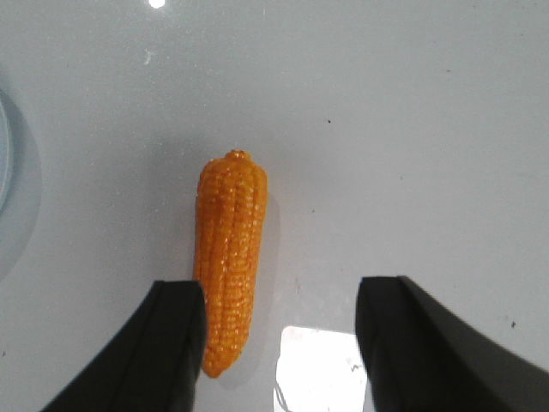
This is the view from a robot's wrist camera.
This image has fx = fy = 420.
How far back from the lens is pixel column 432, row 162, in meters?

Depth: 0.300 m.

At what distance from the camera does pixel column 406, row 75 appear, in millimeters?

That's 304 mm.

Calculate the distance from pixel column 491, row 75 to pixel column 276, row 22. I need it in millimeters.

Approximately 159 mm.

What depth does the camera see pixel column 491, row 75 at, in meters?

Looks like 0.306 m.

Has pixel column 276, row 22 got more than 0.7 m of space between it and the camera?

No.

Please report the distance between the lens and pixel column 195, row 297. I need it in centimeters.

The depth is 10.3 cm.

